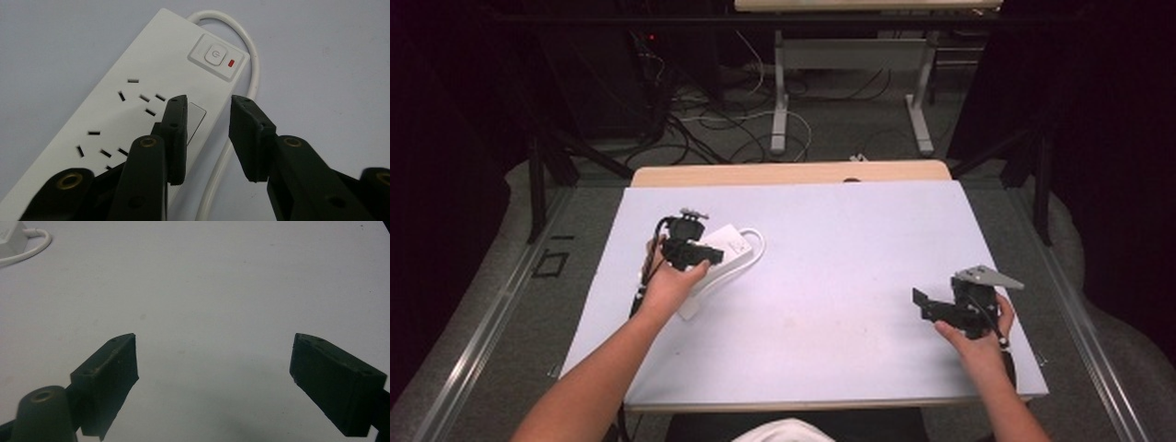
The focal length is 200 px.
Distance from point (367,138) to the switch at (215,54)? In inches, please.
6
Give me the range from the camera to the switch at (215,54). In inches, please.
6
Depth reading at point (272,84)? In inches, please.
7
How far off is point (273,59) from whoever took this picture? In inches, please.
7
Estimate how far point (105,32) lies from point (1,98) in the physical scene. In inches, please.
4
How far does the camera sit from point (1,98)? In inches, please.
6
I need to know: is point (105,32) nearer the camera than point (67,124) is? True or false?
false
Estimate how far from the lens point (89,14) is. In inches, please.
7
